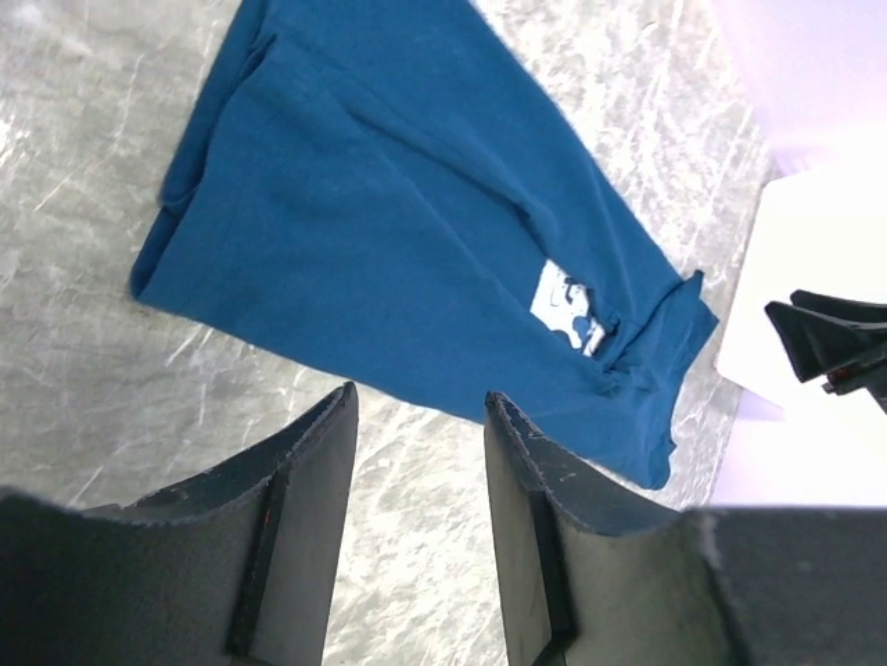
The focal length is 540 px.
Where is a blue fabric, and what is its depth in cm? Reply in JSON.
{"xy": [377, 183], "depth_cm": 29.1}
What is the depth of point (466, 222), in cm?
34.6
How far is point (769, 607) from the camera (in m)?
0.029
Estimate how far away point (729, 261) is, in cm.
71.4
